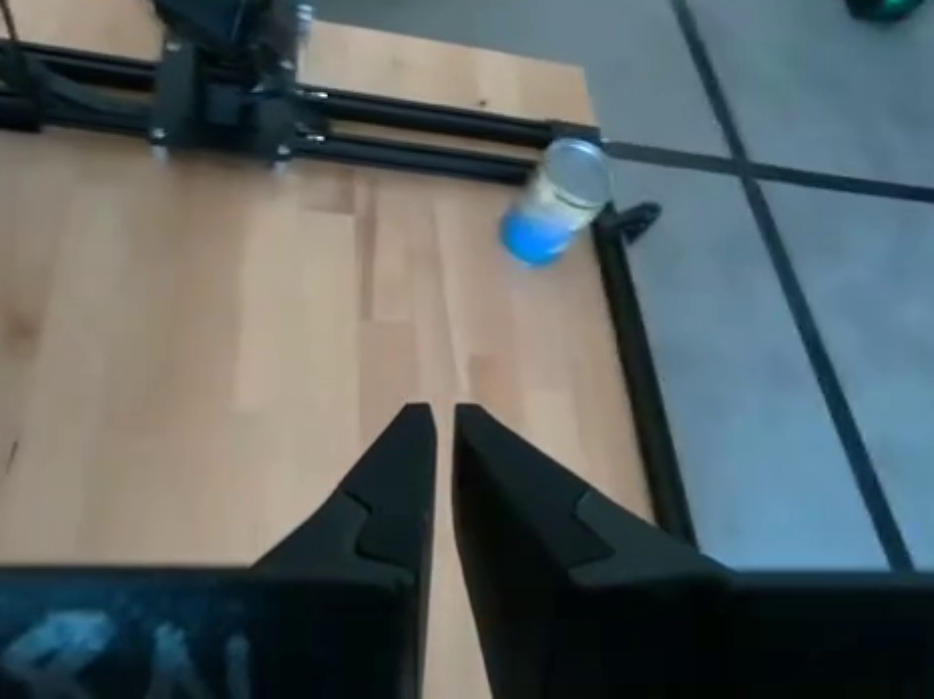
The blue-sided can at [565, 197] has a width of 61 millimeters.
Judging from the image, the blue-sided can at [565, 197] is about 113 millimeters long.
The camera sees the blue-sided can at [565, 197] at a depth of 532 millimeters.
